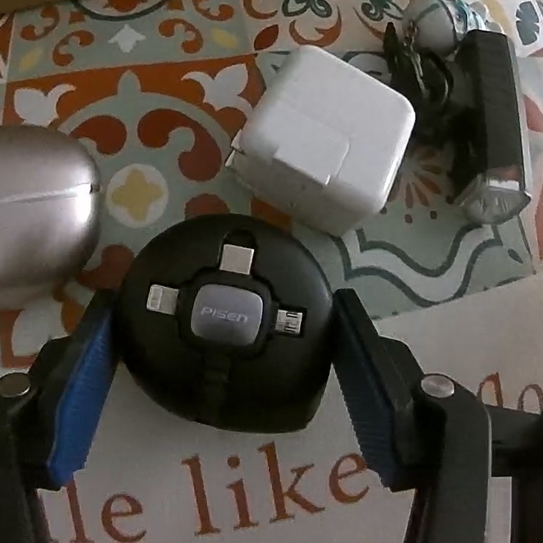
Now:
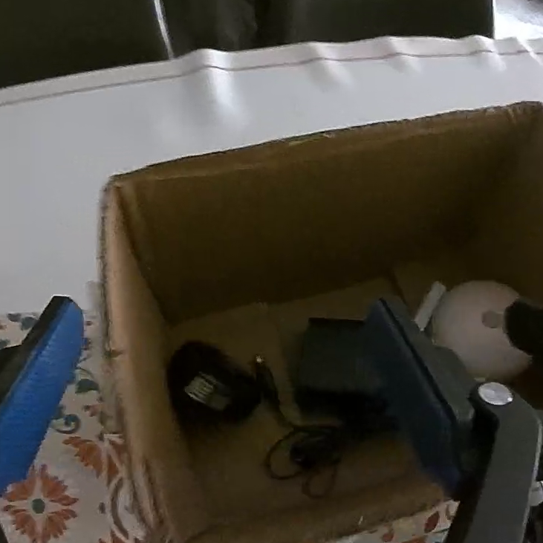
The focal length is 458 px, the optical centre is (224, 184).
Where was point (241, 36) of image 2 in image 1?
out of view
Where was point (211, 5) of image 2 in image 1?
out of view
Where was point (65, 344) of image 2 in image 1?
on the gripper
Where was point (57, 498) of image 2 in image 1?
out of view
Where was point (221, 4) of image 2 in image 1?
out of view
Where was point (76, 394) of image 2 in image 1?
out of view
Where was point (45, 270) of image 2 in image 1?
out of view
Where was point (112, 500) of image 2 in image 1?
out of view
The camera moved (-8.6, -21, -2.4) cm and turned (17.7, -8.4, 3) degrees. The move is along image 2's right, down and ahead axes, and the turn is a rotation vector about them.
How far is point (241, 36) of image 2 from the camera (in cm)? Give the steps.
Same point in image 1: out of view, so can't triangulate
Depth by eye: about 168.7 cm
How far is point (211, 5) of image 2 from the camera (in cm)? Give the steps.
Same point in image 1: out of view, so can't triangulate
Depth by eye: about 157.5 cm
